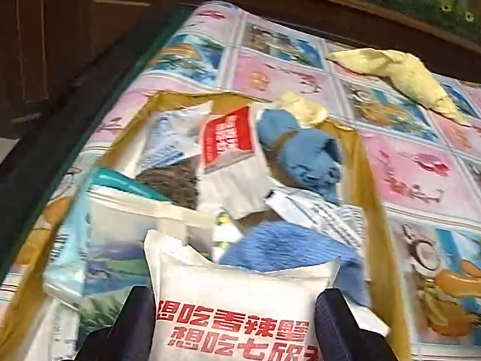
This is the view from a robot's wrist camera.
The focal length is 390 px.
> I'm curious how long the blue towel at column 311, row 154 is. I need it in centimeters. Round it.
7 cm.
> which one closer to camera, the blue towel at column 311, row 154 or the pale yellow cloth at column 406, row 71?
The blue towel.
